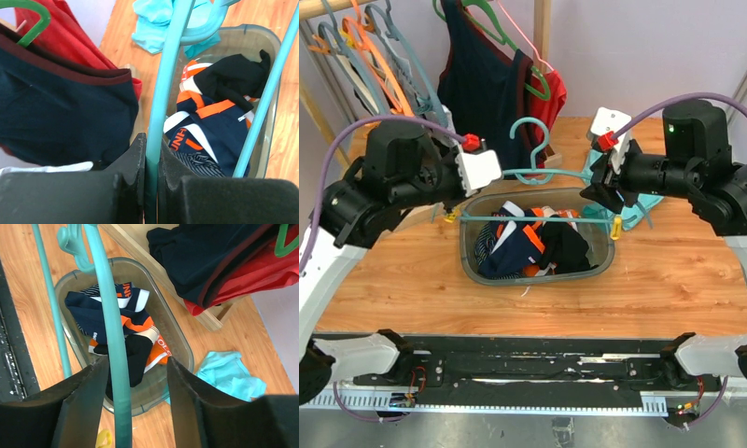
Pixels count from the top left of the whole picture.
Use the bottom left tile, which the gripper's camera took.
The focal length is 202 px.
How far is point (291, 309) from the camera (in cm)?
58.3
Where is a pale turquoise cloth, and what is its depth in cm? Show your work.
Pixel: (230, 375)
Endpoints: (205, 356), (264, 392)
Span in the image = sqrt((264 - 205)^2 + (392 - 356)^2) = 69 px
Physical span: about 19.8 cm
Depth = focal length * physical span / span in the image = 202 * 19.8 / 69 = 58.0 cm
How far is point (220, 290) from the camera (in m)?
0.418
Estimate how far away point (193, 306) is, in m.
0.500
